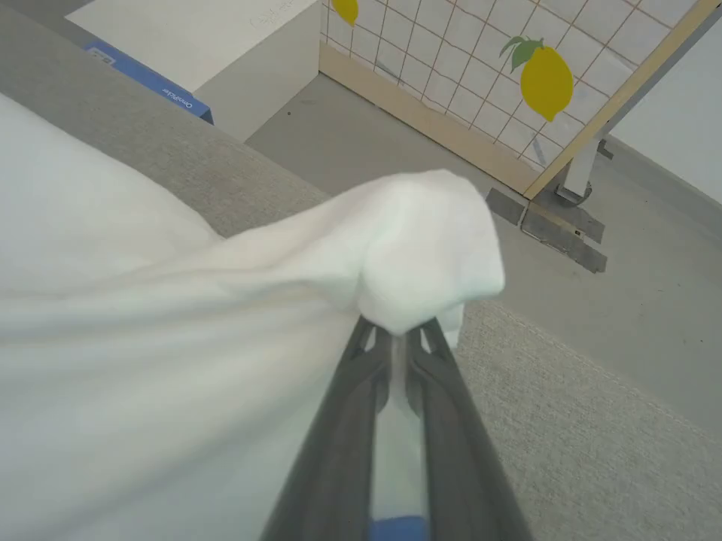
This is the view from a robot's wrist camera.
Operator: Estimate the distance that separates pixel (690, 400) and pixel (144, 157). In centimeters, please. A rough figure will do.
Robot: 79 cm
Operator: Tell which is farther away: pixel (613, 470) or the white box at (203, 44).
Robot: the white box at (203, 44)
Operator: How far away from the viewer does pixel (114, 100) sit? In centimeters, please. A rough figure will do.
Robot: 21 cm
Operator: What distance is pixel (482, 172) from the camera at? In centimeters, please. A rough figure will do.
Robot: 69 cm
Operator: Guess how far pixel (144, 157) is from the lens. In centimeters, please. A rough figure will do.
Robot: 20 cm
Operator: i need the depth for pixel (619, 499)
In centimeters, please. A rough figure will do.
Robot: 16 cm
